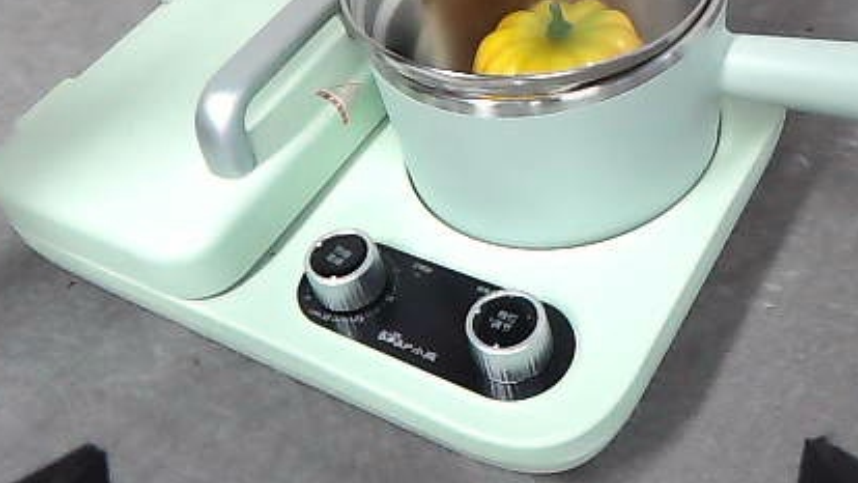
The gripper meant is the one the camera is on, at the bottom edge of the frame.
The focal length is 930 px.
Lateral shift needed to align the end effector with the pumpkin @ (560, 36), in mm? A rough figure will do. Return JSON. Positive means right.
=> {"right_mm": 50}
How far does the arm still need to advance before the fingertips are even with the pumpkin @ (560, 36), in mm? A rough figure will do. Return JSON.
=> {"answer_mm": 334}
